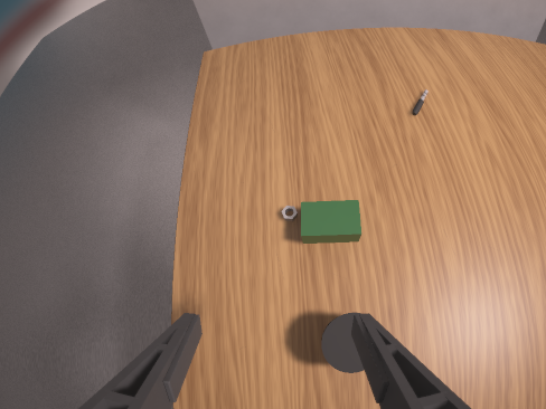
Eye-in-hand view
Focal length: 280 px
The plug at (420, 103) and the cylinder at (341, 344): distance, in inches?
about 13.5 in
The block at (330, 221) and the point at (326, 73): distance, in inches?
about 10.7 in
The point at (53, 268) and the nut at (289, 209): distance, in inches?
about 61.1 in
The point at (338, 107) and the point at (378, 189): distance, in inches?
about 5.6 in
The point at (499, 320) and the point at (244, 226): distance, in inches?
about 13.0 in
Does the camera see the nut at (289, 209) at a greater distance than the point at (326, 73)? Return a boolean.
false
